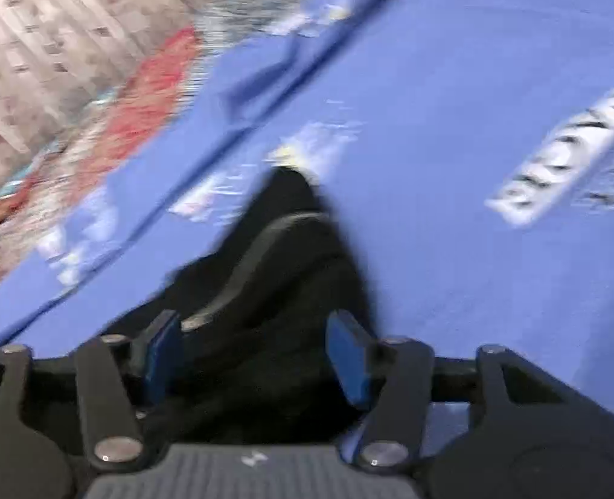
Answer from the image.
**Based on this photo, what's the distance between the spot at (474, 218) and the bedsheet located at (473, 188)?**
20 millimeters

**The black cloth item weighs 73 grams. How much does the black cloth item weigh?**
73 grams.

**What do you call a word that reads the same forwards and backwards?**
A palindrome.

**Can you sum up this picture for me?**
A blurry close-up shows a dark gripper over a bunched-up black cloth item lying on a blue printed fabric, with a patterned, partly red surface in the top left corner.

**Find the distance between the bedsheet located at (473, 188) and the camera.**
223 millimeters

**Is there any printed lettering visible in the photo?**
Yes, on the right side.

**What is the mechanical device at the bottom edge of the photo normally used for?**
Gripping and picking up objects.

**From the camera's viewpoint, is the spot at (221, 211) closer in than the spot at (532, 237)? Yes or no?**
No

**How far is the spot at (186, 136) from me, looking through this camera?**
585 millimeters

